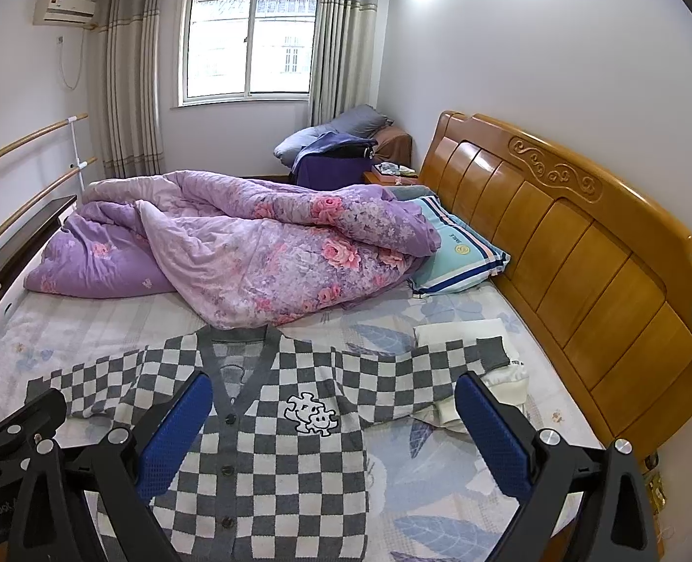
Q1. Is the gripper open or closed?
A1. It is open.

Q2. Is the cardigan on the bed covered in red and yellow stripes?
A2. No, the cardigan has a grey and white checkered pattern.

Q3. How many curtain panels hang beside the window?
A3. Two curtain panels.

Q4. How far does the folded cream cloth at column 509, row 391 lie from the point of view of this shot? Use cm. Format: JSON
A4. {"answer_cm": 60.7}

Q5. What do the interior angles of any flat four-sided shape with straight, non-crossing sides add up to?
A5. They add up to 360 degrees.

